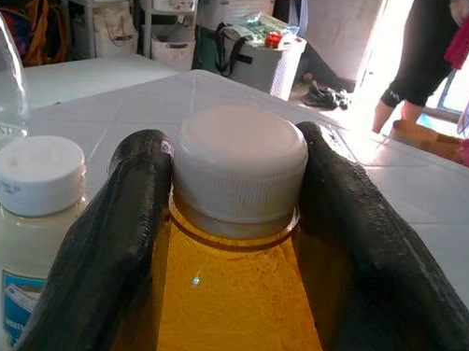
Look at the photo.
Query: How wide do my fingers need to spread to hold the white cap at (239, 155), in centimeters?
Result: 2.6 centimeters
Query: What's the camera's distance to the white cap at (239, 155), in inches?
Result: 2.8 inches
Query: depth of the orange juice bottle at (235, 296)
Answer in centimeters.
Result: 8.1 centimeters
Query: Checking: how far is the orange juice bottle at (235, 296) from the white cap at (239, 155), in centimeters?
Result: 3.2 centimeters
